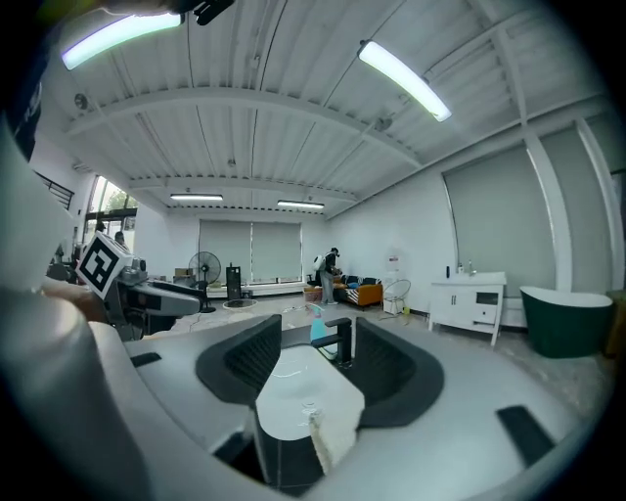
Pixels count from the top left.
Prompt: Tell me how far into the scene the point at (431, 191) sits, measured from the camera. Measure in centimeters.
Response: 211.4

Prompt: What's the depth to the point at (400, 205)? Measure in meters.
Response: 2.737

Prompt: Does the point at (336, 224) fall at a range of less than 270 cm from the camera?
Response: Nope

